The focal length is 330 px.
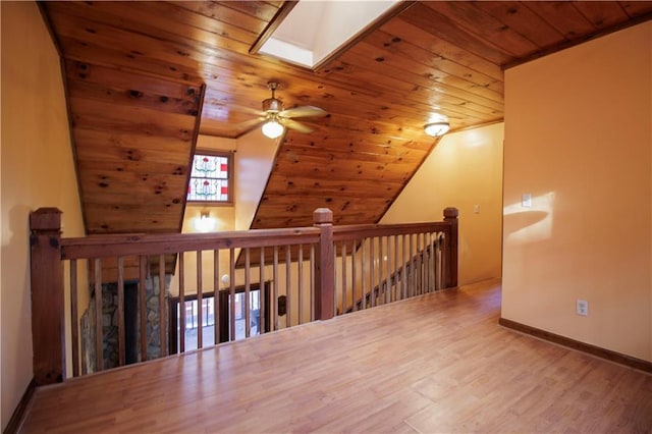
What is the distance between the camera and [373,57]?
253 cm

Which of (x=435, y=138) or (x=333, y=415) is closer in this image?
(x=333, y=415)

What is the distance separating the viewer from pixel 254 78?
2.86 metres

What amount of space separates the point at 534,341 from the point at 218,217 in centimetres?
464

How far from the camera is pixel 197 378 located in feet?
6.93

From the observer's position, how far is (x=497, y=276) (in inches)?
197

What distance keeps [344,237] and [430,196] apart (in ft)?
8.37

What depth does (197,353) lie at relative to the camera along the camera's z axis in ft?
8.05

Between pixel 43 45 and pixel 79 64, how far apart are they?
0.52 meters

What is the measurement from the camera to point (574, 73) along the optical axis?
2.51 m

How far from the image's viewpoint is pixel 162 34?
7.09ft

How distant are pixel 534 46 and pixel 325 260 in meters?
2.43

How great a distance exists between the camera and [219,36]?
7.21 ft

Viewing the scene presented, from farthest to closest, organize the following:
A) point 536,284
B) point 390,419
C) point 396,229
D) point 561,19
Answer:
point 396,229 → point 536,284 → point 561,19 → point 390,419

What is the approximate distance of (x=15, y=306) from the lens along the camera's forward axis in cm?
166

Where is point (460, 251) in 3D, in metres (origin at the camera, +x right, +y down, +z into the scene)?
(2.09, 0.53, 5.08)

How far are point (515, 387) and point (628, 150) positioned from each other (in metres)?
1.77

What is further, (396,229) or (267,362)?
(396,229)

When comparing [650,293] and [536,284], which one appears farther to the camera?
[536,284]

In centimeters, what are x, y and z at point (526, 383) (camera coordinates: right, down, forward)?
(126, 105, 207)

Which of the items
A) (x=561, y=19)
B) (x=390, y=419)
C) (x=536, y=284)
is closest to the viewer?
(x=390, y=419)

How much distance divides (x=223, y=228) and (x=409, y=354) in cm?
401

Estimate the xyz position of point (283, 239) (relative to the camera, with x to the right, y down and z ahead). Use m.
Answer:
(-0.37, 0.20, 2.89)
